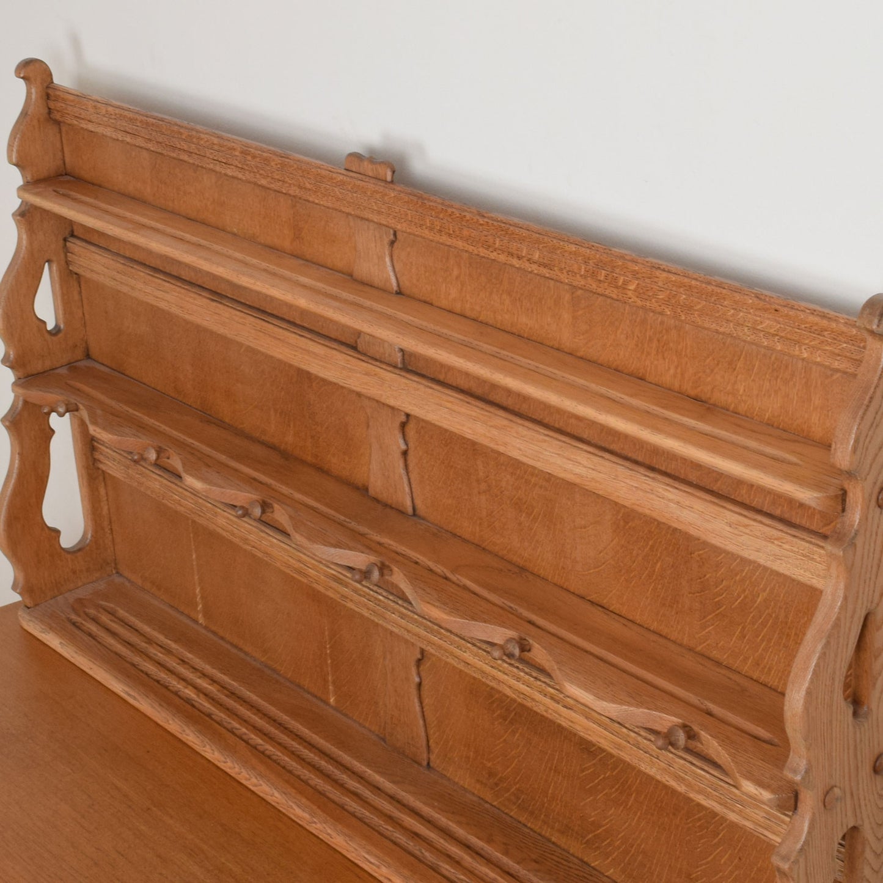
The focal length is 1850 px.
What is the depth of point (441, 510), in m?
2.040
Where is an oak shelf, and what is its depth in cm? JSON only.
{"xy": [443, 589], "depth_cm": 194.3}
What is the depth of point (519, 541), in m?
1.965
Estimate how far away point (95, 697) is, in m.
2.366
